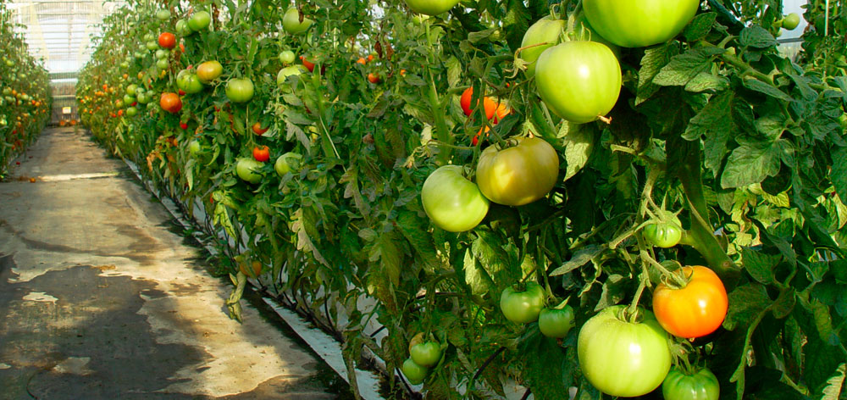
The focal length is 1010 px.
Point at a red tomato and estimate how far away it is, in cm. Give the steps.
Position in the image: (692, 304)
Edges: (659, 321), (725, 288)
Span in the image = √((725 - 659)² + (321 - 288)²) = 74 px
Physical span ≈ 6.9 cm
Distance = focal length × physical span / span in the image = 1010 × 6.9 / 74 = 94.2 cm
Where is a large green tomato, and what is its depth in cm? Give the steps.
Position in the image: (578, 80)
Edges: (535, 69), (620, 91)
Span in the image = √((620 - 535)² + (91 - 69)²) = 88 px
Physical span ≈ 7.9 cm
Distance = focal length × physical span / span in the image = 1010 × 7.9 / 88 = 90.7 cm
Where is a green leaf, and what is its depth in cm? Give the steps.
Position in the image: (687, 66)
Edges: (655, 83), (722, 48)
Span in the image = √((722 - 655)² + (83 - 48)²) = 76 px
Physical span ≈ 6.8 cm
Distance = focal length × physical span / span in the image = 1010 × 6.8 / 76 = 90.4 cm
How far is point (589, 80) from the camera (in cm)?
89.7
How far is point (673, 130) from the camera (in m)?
0.982
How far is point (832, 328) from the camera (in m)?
0.982
